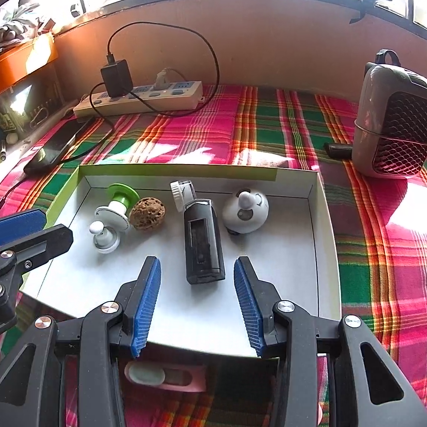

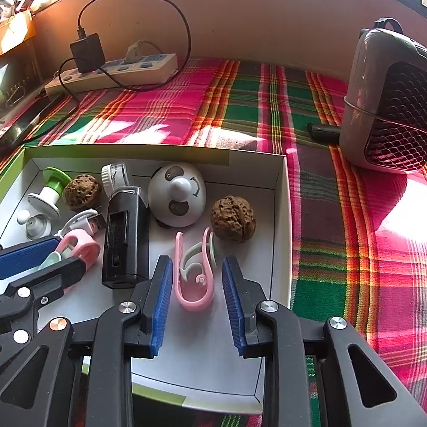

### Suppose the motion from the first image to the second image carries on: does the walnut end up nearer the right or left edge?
Right.

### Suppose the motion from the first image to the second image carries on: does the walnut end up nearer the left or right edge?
Right.

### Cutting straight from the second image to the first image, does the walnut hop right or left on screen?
Left.

